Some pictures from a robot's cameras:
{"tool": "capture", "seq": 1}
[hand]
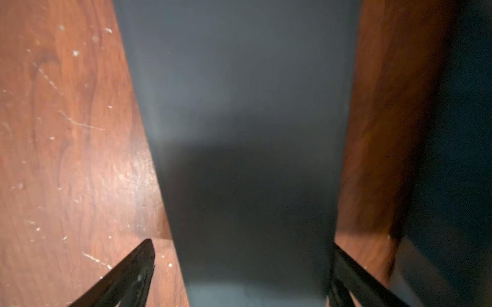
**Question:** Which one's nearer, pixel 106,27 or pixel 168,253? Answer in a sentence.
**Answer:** For pixel 106,27 versus pixel 168,253, closer to the camera is pixel 106,27.

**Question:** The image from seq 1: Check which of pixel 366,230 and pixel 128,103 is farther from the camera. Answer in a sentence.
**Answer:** Checking pixel 366,230 against pixel 128,103, the farther from the camera turns out to be pixel 366,230.

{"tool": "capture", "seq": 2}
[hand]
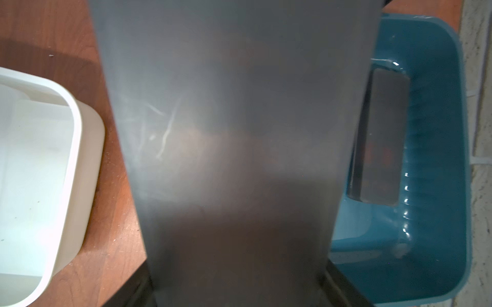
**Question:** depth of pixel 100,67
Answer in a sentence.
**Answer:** Measured from the camera, pixel 100,67 is 10.3 inches away.

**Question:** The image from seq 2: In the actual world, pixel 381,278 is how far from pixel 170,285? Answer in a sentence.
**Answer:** Pixel 381,278 and pixel 170,285 sit about 13.3 inches from each other.

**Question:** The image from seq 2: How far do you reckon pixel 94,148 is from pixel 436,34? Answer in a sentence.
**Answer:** The estimated distance from pixel 436,34 to pixel 94,148 is 19.0 inches.

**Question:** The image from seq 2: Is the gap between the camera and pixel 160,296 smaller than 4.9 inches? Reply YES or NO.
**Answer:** YES

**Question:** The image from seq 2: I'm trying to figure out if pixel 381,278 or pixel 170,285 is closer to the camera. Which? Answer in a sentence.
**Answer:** Of pixel 170,285 and pixel 381,278, the one nearer the lens is pixel 170,285.

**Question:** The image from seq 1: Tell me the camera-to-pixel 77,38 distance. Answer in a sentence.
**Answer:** Pixel 77,38 appears at a camera distance of 2.7 inches.

